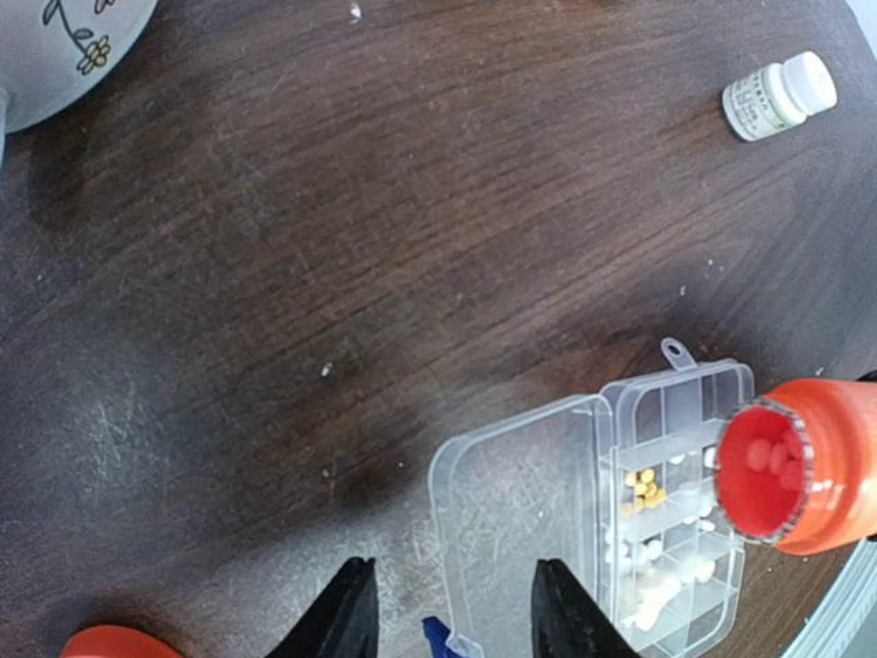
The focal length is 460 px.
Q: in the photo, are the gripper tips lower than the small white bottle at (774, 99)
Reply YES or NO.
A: YES
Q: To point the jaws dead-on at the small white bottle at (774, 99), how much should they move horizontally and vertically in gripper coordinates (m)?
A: right: 0.135 metres and up: 0.121 metres
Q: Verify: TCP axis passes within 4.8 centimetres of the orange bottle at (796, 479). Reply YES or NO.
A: NO
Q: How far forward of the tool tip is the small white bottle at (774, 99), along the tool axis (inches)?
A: 4.4 inches
